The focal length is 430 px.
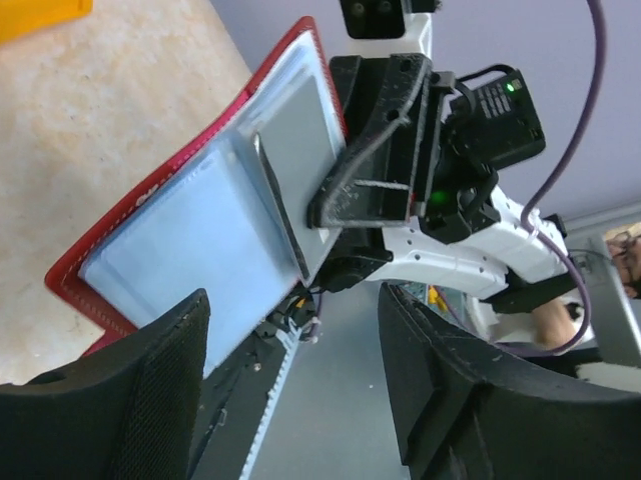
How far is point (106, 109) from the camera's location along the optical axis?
39.7 centimetres

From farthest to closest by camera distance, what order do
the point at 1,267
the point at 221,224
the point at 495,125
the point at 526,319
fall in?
the point at 526,319, the point at 495,125, the point at 1,267, the point at 221,224

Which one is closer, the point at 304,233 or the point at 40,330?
the point at 304,233

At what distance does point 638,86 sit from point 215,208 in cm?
68.7

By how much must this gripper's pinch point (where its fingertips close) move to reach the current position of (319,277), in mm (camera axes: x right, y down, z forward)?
(6, 23, 338)

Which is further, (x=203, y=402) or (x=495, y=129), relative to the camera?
(x=203, y=402)

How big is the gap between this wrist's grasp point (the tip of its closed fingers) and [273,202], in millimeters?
53

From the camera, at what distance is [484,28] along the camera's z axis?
0.614 metres

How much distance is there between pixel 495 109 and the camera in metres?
0.317

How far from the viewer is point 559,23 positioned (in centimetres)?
59.2

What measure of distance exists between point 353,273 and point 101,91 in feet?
1.006

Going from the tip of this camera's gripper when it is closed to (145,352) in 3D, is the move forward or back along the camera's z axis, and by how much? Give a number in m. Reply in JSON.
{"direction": "back", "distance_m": 0.063}

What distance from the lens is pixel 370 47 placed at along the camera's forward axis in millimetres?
285

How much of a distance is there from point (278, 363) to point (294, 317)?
0.244 feet

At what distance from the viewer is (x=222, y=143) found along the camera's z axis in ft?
0.530

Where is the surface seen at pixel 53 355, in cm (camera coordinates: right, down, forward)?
(-18.8, 8.1, 29.3)

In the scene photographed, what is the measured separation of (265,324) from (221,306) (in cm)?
32.2

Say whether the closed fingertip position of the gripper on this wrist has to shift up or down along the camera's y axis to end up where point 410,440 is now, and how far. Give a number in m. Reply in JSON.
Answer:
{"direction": "down", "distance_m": 0.031}

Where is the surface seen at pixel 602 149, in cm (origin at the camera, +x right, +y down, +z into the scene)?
(43.1, -13.9, 67.8)

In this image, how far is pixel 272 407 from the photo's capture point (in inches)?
18.71

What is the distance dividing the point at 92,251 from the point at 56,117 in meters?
0.278

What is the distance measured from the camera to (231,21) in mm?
656

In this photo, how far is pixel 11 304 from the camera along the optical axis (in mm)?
278

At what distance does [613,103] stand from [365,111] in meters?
0.556

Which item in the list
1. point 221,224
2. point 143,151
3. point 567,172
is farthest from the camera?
point 567,172

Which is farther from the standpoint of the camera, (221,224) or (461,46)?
(461,46)

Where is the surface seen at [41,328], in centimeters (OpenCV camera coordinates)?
(-19.5, 6.2, 29.1)
